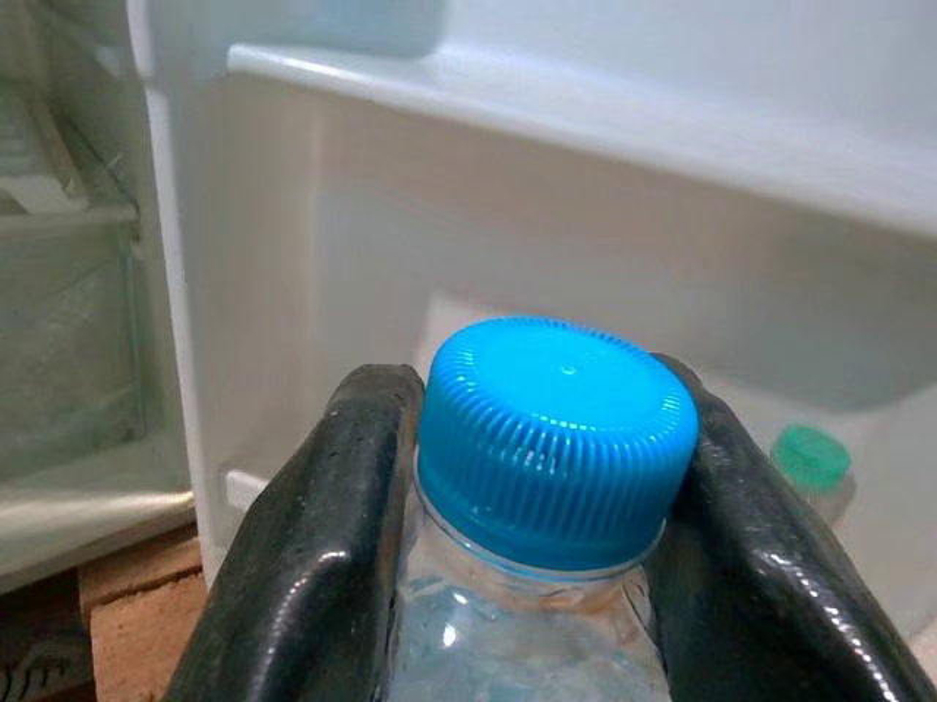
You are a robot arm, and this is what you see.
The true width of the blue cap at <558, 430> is 3.0 cm.
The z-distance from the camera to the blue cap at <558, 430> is 6.1 cm.
